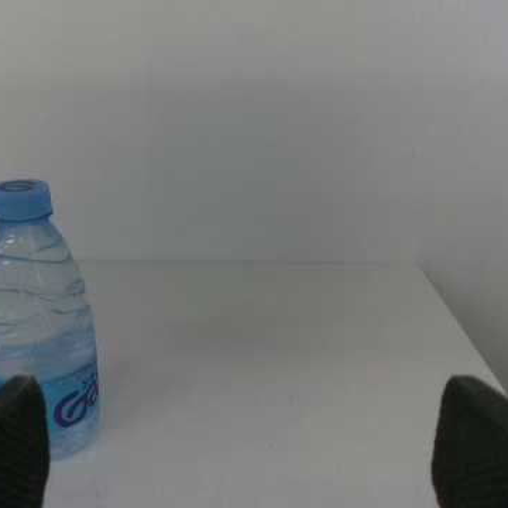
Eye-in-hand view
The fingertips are 18.6 centimetres off the table.
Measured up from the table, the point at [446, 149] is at 12.1 centimetres.
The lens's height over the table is 26.2 centimetres.
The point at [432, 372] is 0.0 centimetres above the table.
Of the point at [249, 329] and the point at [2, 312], the point at [249, 329] is lower.
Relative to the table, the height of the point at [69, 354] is 7.0 centimetres.
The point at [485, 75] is 18.8 centimetres above the table.
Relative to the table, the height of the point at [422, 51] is 20.9 centimetres.
